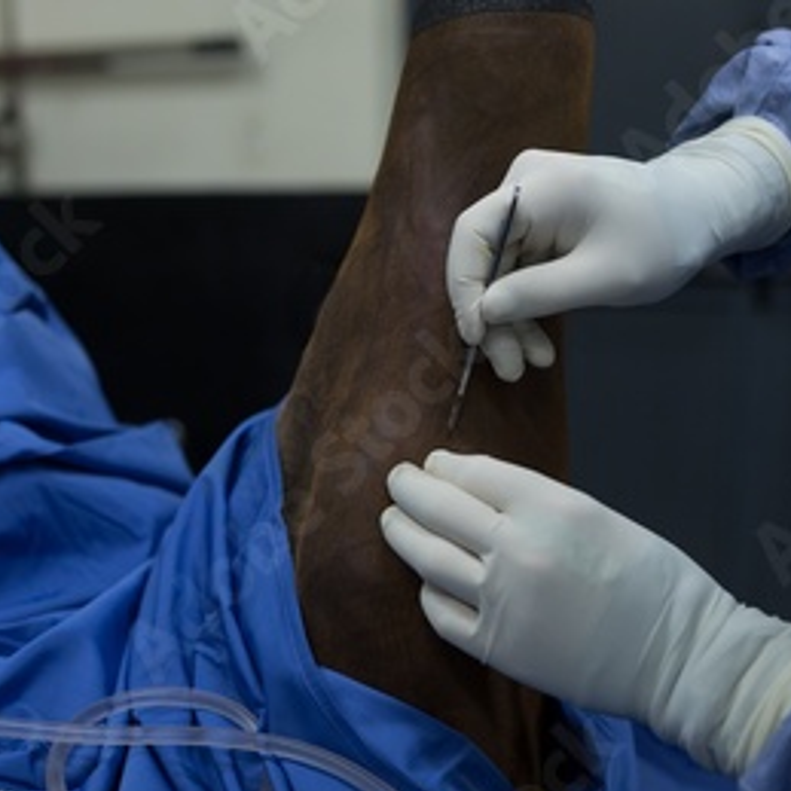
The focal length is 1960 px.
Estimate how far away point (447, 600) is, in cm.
101.2
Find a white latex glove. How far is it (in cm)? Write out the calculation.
Location: (594, 606)
Endpoints: (392, 493), (786, 716)
Span in the image = √((786 − 392)² + (716 − 493)²) = 453 px
Physical span ≈ 22.7 cm
Distance from the camera = focal length × physical span ÷ span in the image = 1960 × 22.7 ÷ 453 = 98.2 cm
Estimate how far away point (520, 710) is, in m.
1.054
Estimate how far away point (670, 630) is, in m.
0.982
